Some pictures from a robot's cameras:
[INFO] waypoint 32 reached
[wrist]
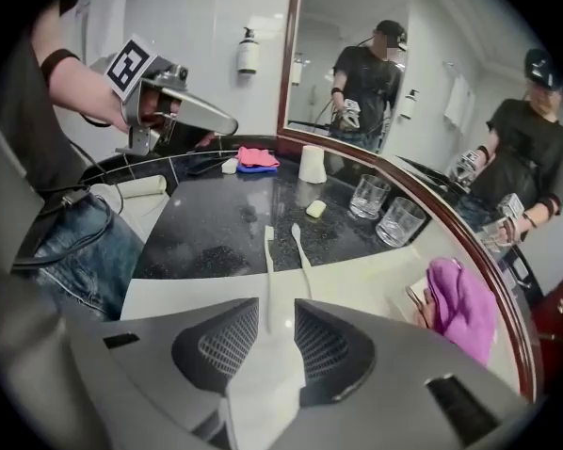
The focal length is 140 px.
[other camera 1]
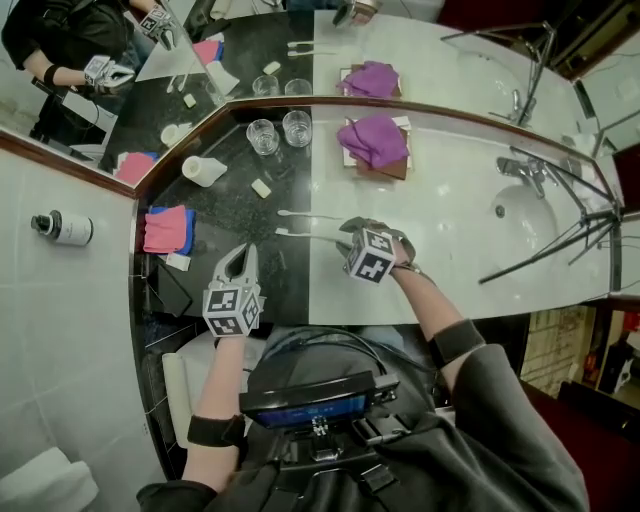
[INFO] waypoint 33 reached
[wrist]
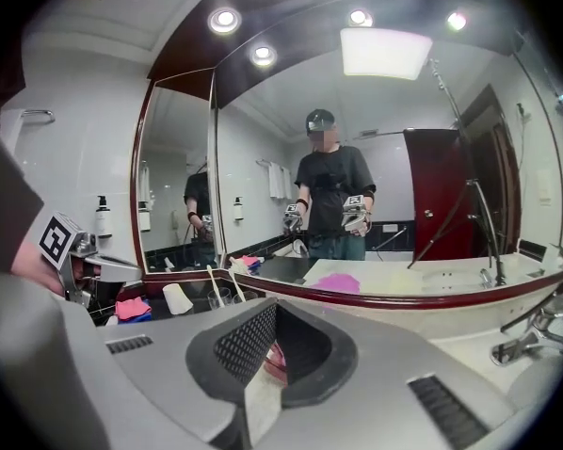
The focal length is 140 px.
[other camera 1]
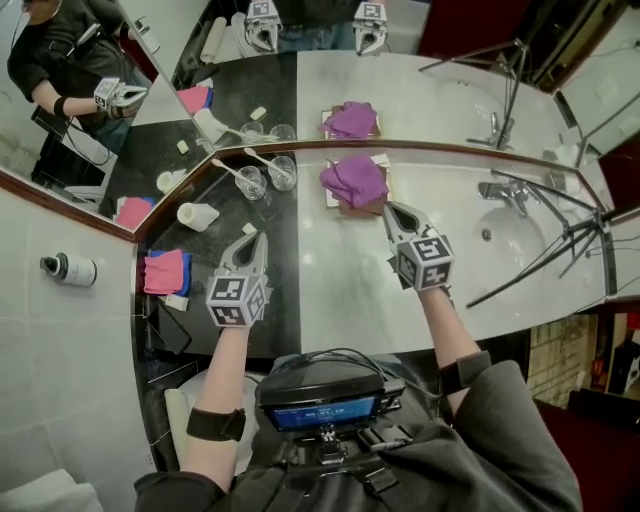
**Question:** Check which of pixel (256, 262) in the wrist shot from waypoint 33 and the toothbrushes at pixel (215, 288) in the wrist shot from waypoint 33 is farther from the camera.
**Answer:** Looks like pixel (256, 262) in the wrist shot from waypoint 33.

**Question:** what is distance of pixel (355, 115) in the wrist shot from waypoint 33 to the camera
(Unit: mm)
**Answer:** Somewhere near 1306 mm.

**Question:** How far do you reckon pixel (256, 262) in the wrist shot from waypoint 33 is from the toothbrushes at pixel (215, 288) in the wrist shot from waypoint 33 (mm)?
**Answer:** Roughly 500 mm in a straight line.

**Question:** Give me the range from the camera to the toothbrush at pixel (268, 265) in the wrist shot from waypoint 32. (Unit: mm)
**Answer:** Estimated at 223 mm.

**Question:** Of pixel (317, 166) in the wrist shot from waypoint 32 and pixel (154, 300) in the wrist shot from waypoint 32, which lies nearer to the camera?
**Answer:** Pixel (154, 300) in the wrist shot from waypoint 32 sits closer.

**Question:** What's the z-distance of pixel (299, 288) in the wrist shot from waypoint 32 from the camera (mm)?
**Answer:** About 201 mm.

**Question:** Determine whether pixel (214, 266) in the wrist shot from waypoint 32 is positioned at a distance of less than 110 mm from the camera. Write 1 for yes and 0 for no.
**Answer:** 0

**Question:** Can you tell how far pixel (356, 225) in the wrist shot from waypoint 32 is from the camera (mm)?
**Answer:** Somewhere near 321 mm.

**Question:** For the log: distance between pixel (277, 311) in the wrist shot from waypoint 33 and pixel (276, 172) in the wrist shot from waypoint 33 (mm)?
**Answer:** About 1485 mm.

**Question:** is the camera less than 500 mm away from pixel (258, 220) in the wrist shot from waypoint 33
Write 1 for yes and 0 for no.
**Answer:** 0

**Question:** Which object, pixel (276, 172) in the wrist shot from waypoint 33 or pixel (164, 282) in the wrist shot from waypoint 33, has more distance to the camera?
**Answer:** Probably pixel (276, 172) in the wrist shot from waypoint 33.

